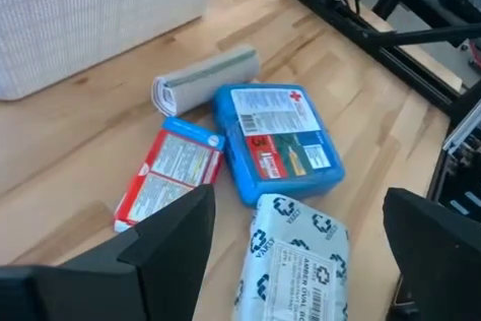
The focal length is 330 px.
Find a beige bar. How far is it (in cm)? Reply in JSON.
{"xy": [203, 79], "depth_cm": 41.0}
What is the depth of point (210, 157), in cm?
38.1
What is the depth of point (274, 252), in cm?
31.7
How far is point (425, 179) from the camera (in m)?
0.549
